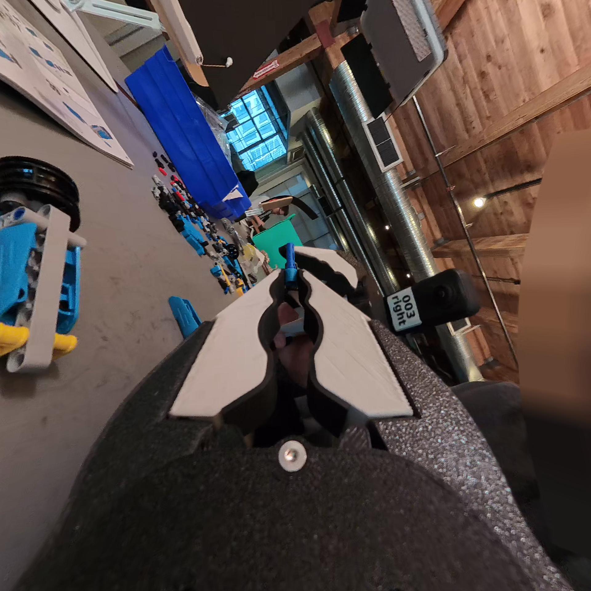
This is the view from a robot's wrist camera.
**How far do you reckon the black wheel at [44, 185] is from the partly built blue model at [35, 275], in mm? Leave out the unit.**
42

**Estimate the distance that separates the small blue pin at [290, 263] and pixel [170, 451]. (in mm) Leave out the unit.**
105

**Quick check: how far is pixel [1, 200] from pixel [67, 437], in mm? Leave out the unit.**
99

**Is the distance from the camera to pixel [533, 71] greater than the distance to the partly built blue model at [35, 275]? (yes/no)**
Yes.

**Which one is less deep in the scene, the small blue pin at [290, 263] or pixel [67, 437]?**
pixel [67, 437]

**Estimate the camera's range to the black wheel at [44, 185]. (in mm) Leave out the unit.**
108

